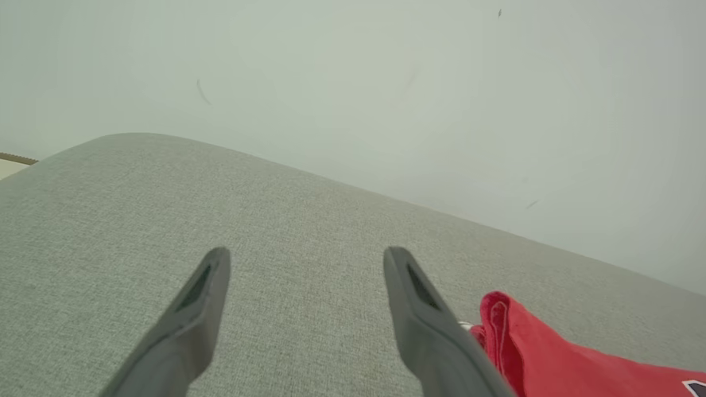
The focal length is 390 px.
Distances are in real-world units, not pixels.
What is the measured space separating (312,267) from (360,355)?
0.078 m

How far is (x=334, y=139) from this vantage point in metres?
0.608

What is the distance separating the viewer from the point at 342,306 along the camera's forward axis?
0.837 feet

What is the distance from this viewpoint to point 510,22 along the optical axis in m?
0.555

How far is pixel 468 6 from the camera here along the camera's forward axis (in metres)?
0.545

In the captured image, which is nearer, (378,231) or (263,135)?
(378,231)

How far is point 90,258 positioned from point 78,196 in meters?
0.085

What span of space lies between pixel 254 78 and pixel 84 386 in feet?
1.607

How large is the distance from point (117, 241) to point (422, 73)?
0.465 m

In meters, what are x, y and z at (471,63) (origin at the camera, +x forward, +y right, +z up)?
(0.571, 0.161, 0.187)

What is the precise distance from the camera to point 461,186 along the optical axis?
2.102 ft

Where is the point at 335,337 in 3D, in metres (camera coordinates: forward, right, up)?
(0.231, -0.011, -0.085)

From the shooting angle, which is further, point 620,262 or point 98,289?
point 620,262

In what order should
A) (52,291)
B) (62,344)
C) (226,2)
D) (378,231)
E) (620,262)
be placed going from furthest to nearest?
(620,262) > (226,2) > (378,231) > (52,291) > (62,344)

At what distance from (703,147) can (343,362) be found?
68.0cm

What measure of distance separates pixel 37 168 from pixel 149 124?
290 mm

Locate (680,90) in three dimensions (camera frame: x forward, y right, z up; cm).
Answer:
(59.1, 45.5, 15.1)

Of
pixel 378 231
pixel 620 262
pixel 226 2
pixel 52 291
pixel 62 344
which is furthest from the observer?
pixel 620 262

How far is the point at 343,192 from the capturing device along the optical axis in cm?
42.9

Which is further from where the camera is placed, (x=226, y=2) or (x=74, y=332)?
(x=226, y=2)

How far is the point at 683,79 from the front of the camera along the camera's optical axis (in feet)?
1.921

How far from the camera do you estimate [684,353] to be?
0.346 m

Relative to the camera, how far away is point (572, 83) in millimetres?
585
